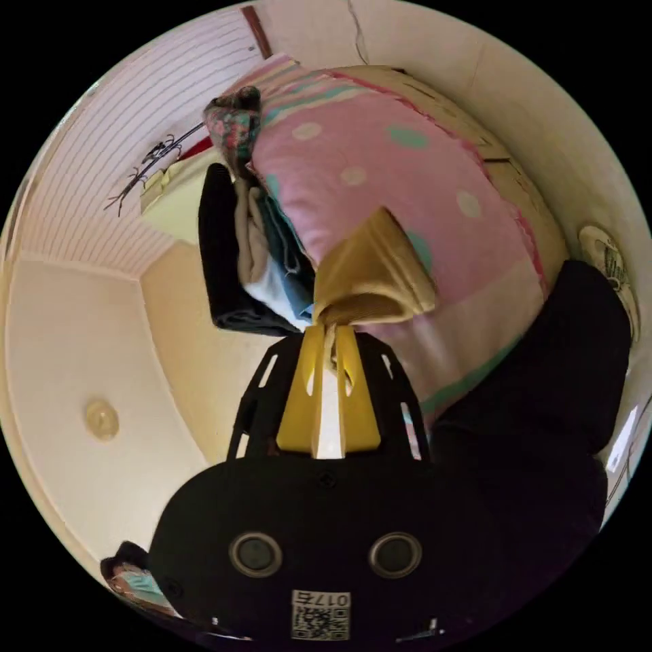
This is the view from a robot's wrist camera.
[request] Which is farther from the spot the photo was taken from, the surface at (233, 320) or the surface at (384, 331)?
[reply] the surface at (233, 320)
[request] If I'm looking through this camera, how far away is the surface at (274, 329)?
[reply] 43.9 cm
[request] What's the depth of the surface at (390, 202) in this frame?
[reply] 26.9 cm
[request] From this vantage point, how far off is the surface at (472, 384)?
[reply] 27.3 cm
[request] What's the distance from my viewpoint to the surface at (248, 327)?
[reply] 38.5 cm
